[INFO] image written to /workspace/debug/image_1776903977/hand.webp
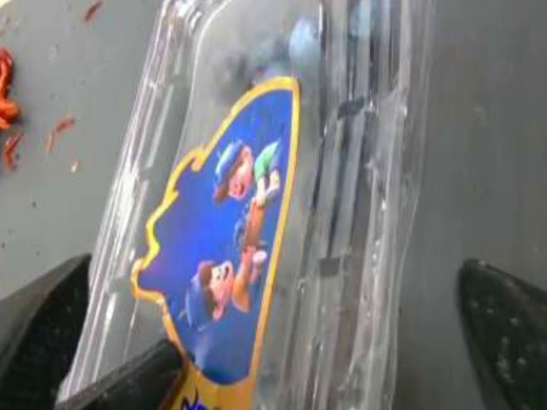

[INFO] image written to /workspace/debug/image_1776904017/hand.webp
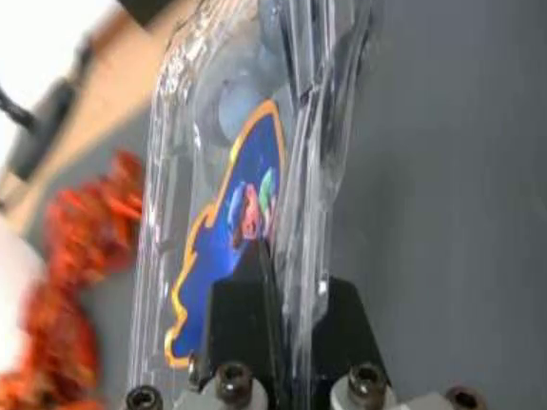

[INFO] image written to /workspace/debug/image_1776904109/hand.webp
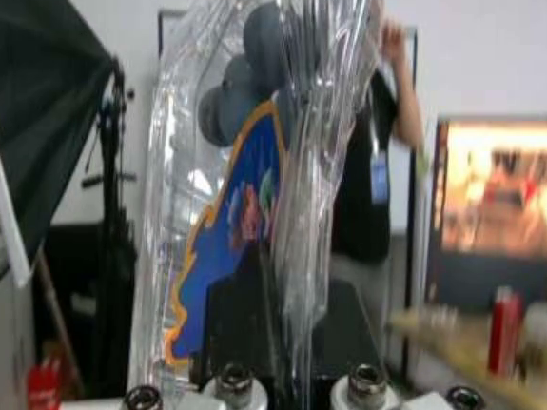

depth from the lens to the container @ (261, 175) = 143 mm
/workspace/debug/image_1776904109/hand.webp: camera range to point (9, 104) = 1032 mm
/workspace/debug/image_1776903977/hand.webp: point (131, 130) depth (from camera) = 230 mm
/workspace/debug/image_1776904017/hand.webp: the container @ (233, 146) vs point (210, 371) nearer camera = Point (210, 371)
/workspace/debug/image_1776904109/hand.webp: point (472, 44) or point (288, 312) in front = Point (288, 312)
